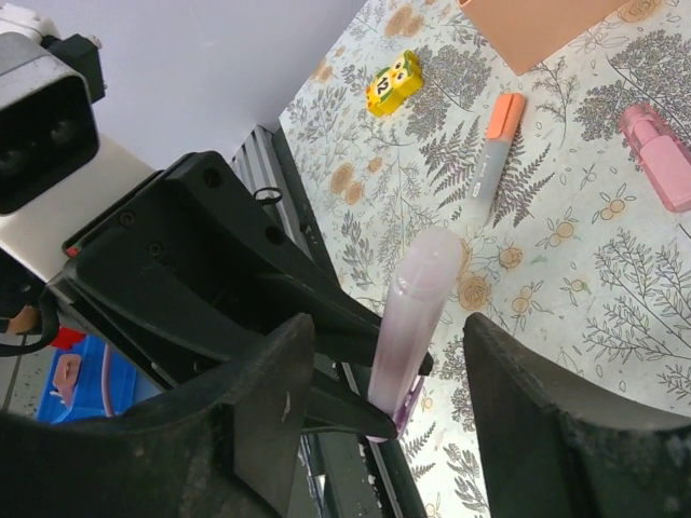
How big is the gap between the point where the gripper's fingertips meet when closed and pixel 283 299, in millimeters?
62

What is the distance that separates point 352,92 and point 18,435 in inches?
24.28

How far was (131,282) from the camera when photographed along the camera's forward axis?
161 mm

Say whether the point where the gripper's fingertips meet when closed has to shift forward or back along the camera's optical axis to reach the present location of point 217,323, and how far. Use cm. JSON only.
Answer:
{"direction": "forward", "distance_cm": 1.9}

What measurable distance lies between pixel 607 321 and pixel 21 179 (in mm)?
292

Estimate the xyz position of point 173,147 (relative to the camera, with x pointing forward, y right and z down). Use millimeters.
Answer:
(804, -282, -185)

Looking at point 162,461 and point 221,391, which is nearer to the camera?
point 162,461

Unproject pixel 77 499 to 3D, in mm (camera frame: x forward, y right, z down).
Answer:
(46, -25, 23)

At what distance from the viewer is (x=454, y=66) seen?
18.56 inches

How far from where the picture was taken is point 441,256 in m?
0.11

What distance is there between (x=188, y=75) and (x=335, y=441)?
593mm

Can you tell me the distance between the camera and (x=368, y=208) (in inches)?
19.44

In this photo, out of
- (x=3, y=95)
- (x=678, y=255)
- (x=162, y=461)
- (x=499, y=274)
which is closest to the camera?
(x=162, y=461)

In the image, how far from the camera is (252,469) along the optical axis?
85 mm

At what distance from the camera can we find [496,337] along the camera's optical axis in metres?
0.11

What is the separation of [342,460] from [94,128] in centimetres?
32.1

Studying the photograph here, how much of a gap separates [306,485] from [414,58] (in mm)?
446

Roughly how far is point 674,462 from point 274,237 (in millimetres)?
169

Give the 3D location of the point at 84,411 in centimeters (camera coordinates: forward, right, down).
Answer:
(73.7, -39.1, 23.1)

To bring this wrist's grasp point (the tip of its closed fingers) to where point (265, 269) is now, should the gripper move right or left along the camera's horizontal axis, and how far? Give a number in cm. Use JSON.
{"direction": "left", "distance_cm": 4.5}

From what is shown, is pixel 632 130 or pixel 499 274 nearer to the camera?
pixel 632 130

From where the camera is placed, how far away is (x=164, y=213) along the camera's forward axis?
18.5cm

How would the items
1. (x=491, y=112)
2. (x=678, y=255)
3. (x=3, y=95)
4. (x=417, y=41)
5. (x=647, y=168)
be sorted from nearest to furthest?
(x=3, y=95), (x=678, y=255), (x=647, y=168), (x=491, y=112), (x=417, y=41)

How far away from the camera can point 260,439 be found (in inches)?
3.56

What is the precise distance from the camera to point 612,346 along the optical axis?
26.3cm

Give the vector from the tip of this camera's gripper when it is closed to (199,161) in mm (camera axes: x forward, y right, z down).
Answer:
(35, -69, -57)

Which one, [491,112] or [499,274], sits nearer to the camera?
[499,274]
